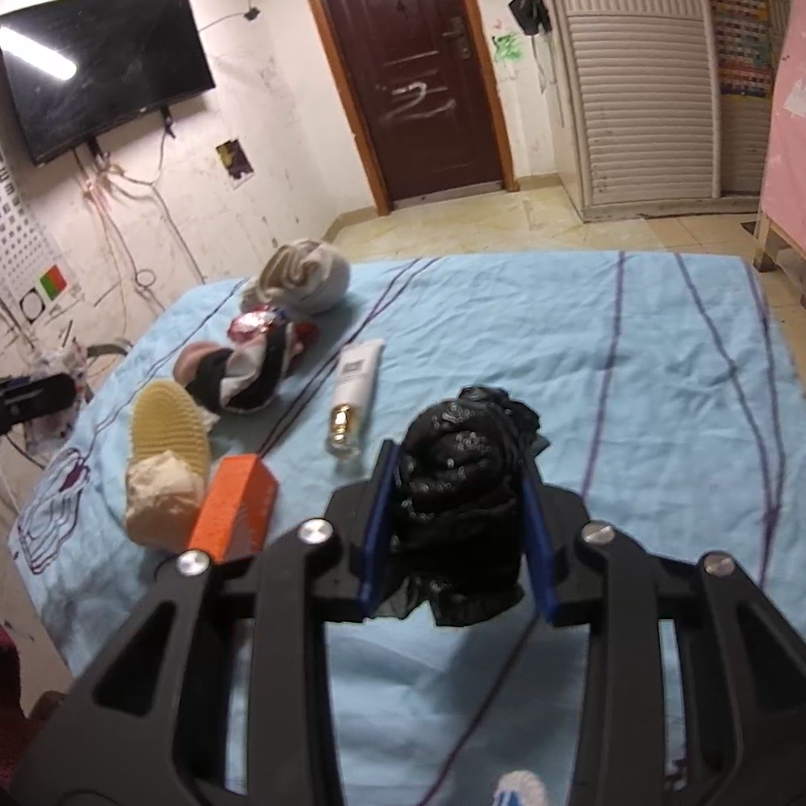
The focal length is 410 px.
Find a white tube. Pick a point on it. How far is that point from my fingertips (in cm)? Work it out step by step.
Where the fingertips would meet: at (458, 473), depth ≈ 12.9 cm
White tube: at (358, 379), depth ≈ 22.5 cm
Forward = object depth − fingertip depth = 22.5 − 12.9 = 9.6 cm
Right of the fingertips ≈ -5.5 cm
Down from the fingertips ≈ -2.5 cm
Straight-line distance = √(forward² + right² + down²) = √(9.6² + (-5.5)² + (-2.5)²) = 11.3 cm
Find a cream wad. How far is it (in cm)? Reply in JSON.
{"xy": [161, 496], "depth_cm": 14.7}
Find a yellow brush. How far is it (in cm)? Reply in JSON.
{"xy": [171, 426], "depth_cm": 19.4}
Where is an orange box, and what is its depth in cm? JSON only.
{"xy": [235, 506], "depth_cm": 15.7}
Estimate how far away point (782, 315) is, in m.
1.146
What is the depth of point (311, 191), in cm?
226.1
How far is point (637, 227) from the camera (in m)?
1.778
